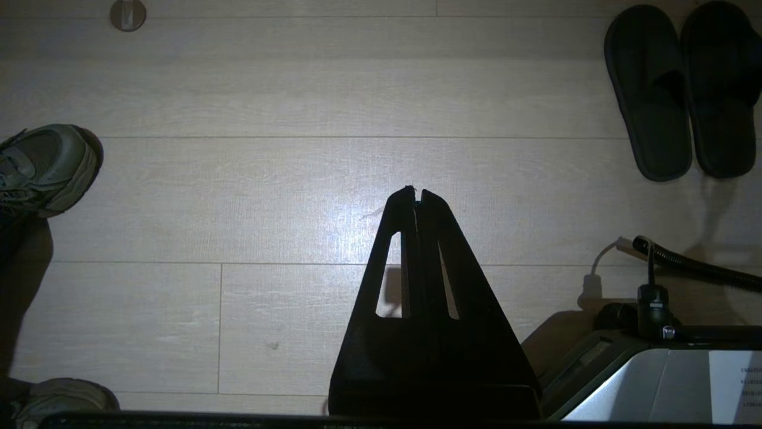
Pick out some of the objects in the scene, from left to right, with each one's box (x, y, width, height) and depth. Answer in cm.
1. gray sneaker: [0, 125, 102, 92], 56.1 cm
2. gray sneaker: [11, 378, 108, 51], 55.6 cm
3. black slide sandal: [604, 5, 88, 177], 59.6 cm
4. black slide sandal: [682, 1, 80, 177], 59.5 cm

